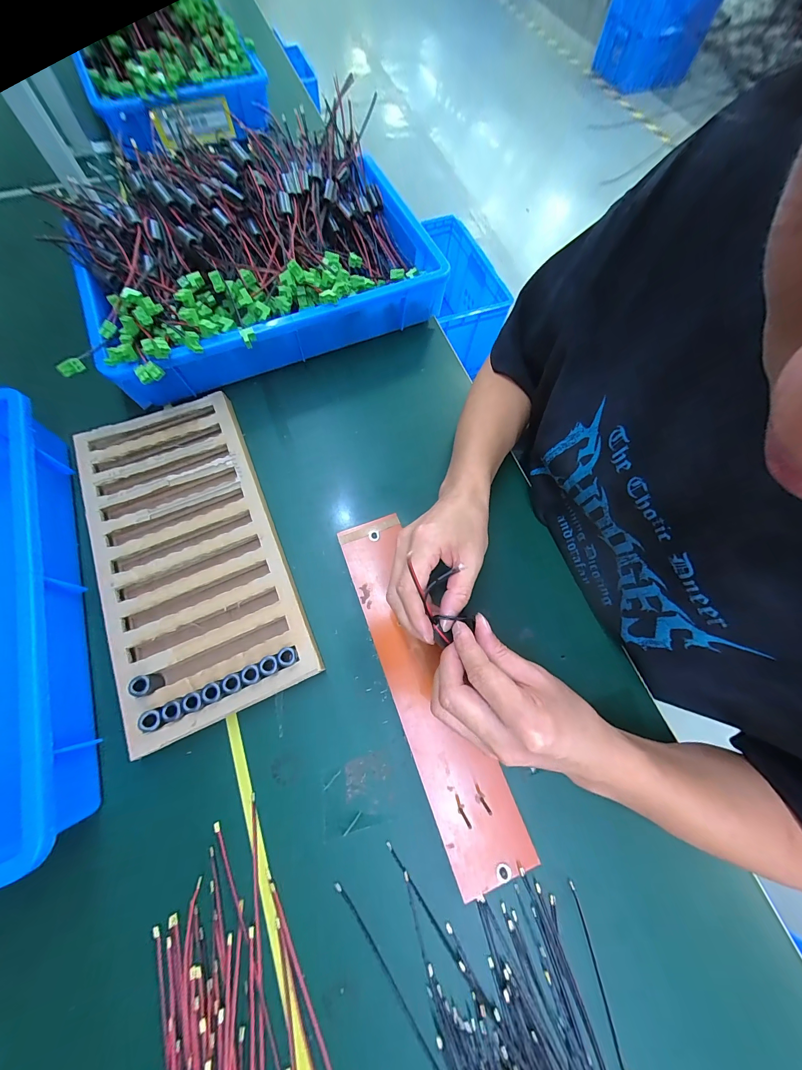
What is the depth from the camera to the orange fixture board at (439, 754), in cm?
34.3
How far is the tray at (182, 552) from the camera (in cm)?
37.6
